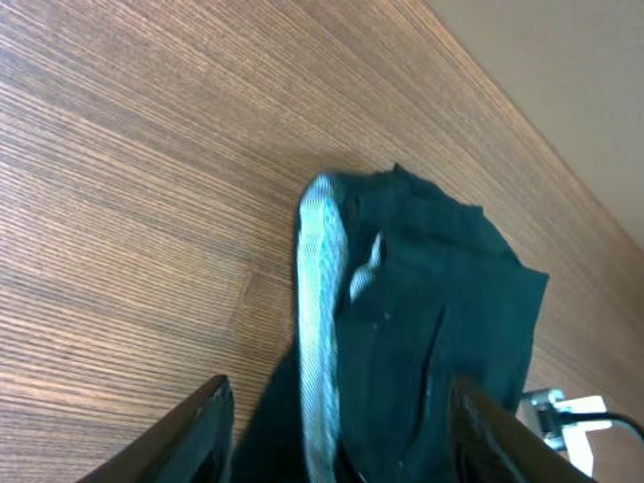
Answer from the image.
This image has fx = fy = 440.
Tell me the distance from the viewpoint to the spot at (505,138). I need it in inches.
Its depth is about 17.9 in.

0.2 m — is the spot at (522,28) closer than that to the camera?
no

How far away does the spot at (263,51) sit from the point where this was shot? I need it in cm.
28.9 cm.

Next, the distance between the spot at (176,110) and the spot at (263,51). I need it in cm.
About 7.6 cm.

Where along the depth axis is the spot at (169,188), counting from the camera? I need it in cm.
That's 25.0 cm.

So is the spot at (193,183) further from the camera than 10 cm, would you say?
yes

